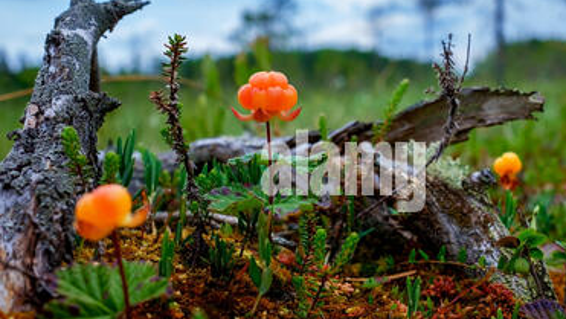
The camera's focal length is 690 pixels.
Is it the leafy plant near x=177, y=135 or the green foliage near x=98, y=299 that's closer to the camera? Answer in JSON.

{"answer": "green foliage"}

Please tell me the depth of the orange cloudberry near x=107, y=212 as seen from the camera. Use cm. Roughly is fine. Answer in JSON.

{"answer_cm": 17}

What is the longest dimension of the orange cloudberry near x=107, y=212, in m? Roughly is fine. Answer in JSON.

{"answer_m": 0.02}

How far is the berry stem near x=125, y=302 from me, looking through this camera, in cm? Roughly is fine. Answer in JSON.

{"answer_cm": 19}

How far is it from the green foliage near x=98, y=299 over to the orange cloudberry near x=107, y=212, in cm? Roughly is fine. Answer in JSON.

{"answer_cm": 3}

